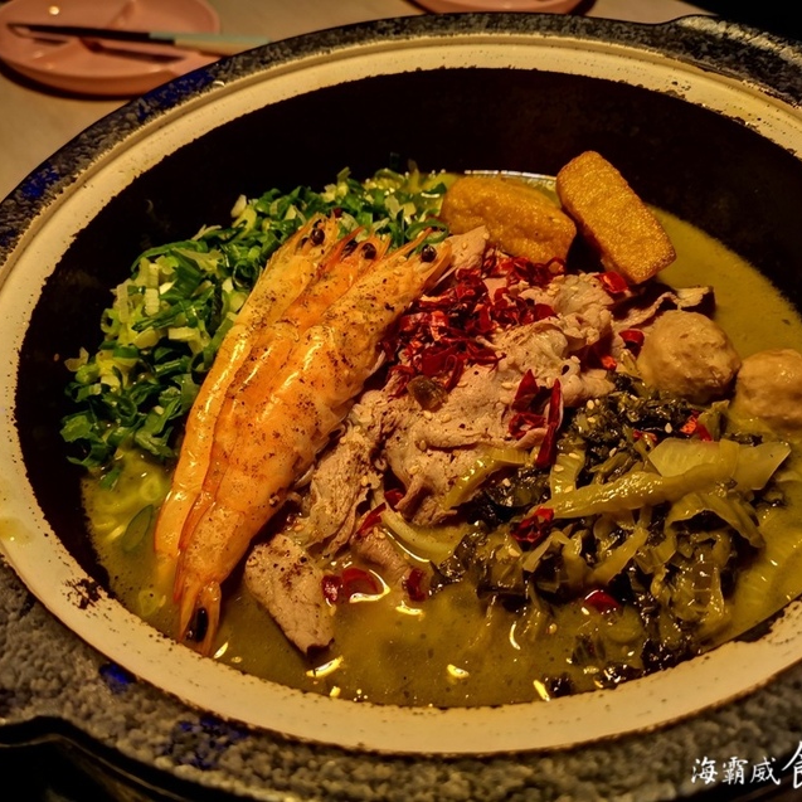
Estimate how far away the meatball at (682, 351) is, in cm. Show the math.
Edges: (636, 360), (740, 361)
Physical size: about 3.5 cm
Size in pixels = sqrt((740 - 636)^2 + (361 - 360)^2) = 104 px
Focal length: about 840 px
Depth = focal length * physical size / size in pixels = 840 * 3.5 / 104 = 28.3 cm
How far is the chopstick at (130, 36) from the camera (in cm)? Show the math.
Edges: (9, 24), (264, 44)
Physical size: about 19.4 cm
Size in pixels = sqrt((264 - 9)^2 + (44 - 24)^2) = 256 px
Depth = focal length * physical size / size in pixels = 840 * 19.4 / 256 = 63.7 cm
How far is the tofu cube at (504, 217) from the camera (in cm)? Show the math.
Edges: (446, 192), (573, 240)
Physical size: about 5.4 cm
Size in pixels = sqrt((573 - 446)^2 + (240 - 192)^2) = 136 px
Depth = focal length * physical size / size in pixels = 840 * 5.4 / 136 = 33.4 cm
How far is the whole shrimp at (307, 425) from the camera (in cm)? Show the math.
Edges: (416, 244), (177, 632)
Physical size: about 13.9 cm
Size in pixels = sqrt((416 - 177)^2 + (632 - 244)^2) = 456 px
Depth = focal length * physical size / size in pixels = 840 * 13.9 / 456 = 25.6 cm
